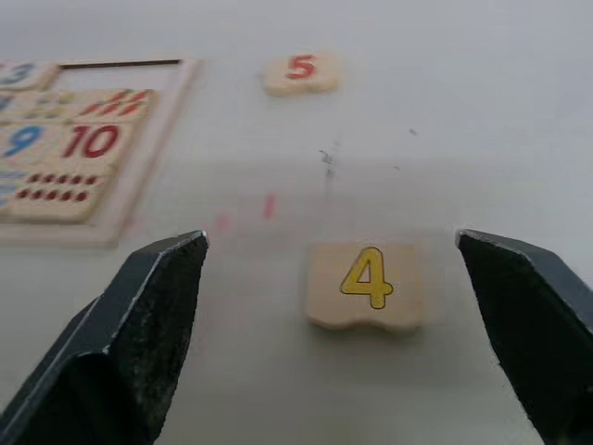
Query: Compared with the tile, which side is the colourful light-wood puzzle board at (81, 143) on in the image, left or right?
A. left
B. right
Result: A
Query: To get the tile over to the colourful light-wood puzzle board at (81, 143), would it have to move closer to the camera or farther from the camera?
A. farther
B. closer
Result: A
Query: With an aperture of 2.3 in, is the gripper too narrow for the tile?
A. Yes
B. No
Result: B
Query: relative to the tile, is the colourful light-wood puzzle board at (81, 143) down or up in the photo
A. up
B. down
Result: A
